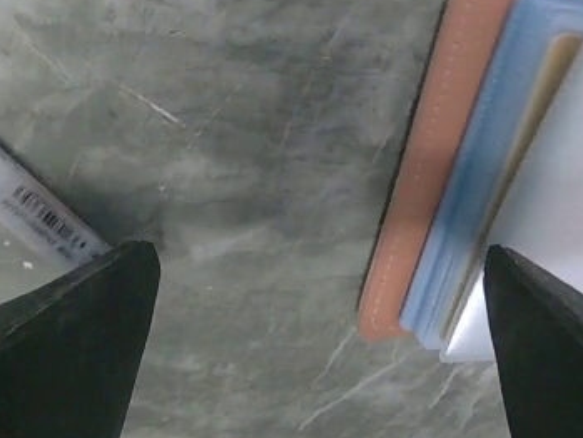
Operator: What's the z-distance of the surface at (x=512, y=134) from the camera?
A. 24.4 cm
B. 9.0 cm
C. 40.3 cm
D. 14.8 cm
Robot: D
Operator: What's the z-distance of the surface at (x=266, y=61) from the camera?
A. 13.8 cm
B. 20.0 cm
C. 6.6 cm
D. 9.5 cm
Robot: A
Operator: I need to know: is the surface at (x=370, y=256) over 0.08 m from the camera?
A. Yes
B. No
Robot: A
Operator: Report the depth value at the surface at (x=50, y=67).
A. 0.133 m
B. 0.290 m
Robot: A
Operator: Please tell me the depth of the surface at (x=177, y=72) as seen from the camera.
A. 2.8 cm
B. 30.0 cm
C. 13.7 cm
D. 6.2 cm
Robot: C
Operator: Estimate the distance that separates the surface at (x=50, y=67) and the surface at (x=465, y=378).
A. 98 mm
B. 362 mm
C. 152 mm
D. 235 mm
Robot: C
